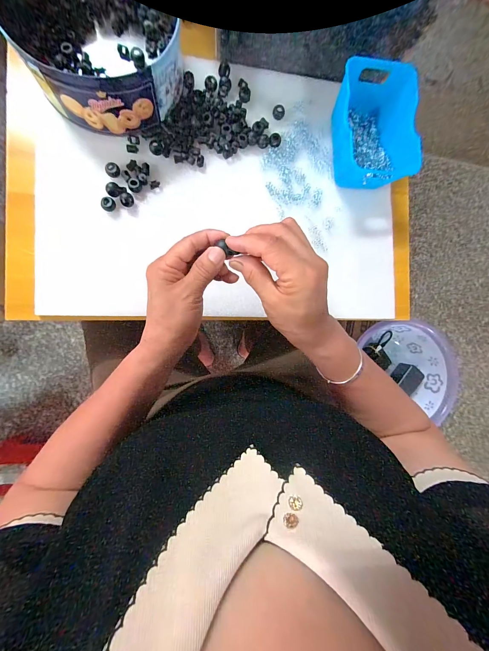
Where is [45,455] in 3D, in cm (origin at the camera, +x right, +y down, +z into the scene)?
(-21.0, 13.7, 26.5)

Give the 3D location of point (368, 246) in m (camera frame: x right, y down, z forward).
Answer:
(0.194, -0.123, 0.393)

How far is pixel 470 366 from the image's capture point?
1.008 metres

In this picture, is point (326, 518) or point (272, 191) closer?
point (326, 518)

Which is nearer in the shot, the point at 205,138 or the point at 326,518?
the point at 326,518

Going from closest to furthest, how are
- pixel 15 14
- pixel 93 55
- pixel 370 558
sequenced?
1. pixel 370 558
2. pixel 15 14
3. pixel 93 55

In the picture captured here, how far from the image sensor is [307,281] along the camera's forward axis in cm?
20.6

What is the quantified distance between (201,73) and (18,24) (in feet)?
0.694

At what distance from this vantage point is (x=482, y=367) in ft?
3.311

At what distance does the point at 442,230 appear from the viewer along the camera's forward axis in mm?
981

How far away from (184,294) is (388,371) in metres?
0.674

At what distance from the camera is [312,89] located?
0.391 m

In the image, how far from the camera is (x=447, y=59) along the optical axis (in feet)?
3.153

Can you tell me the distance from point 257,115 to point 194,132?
97mm

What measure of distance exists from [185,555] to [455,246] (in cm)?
128.9

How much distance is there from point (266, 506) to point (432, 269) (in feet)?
3.723

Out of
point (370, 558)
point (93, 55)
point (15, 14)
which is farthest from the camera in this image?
point (93, 55)

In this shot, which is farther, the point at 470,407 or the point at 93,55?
the point at 470,407

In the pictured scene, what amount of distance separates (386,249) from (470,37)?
3.942 feet

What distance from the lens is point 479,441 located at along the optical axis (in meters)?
1.021

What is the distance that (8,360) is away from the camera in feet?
2.555

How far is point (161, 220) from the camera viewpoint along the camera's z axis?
1.175 ft

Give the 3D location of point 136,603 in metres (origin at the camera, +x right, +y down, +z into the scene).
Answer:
(-0.056, 0.143, 0.129)
